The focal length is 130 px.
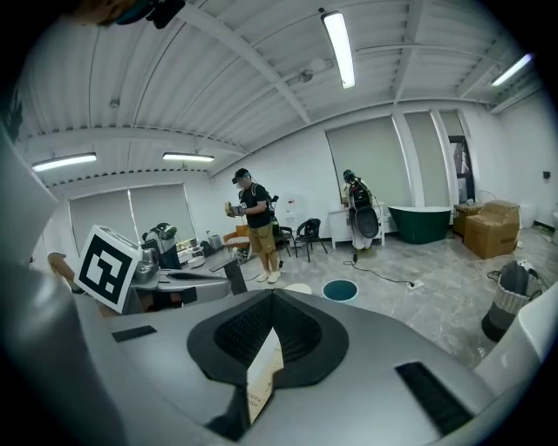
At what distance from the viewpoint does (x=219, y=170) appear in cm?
397.6

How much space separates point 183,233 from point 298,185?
12.185 ft

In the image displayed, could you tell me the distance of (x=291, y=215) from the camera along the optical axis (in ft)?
9.60

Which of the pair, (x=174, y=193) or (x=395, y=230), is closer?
(x=395, y=230)

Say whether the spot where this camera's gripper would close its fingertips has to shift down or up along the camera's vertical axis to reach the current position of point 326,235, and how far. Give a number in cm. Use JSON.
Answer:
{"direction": "down", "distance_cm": 25.1}

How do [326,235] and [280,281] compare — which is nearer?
[280,281]

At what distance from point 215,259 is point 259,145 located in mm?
3254

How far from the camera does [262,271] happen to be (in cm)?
227.7

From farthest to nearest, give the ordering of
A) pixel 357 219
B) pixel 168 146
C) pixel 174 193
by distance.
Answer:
1. pixel 174 193
2. pixel 168 146
3. pixel 357 219

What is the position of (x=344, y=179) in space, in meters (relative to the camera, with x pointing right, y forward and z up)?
(1.190, 2.105, 0.773)

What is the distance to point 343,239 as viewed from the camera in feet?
7.68

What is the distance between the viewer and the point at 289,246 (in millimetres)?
3195

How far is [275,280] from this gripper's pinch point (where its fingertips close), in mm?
1936

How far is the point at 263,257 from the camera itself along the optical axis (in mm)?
1982

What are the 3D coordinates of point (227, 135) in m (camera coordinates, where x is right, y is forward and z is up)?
(-1.127, 2.528, 1.966)

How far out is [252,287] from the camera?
182.5 centimetres

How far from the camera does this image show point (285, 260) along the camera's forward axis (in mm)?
2501

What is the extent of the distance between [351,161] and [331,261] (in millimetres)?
2151

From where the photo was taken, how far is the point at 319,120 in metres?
2.33

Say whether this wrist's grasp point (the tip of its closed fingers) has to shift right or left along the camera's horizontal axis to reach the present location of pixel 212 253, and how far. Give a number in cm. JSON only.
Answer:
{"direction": "left", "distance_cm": 203.4}

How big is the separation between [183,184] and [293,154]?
3.47 m

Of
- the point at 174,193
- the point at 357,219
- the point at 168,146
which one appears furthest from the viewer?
the point at 174,193

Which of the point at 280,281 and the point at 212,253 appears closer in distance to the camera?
the point at 280,281

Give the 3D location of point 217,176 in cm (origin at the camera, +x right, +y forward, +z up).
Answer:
(-211.4, 427.1, 164.3)

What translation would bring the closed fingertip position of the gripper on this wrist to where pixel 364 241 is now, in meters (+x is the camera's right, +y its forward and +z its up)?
(1.455, 1.845, -0.265)

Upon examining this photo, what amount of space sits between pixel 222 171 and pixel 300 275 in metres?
4.04

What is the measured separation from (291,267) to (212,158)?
2.92 m
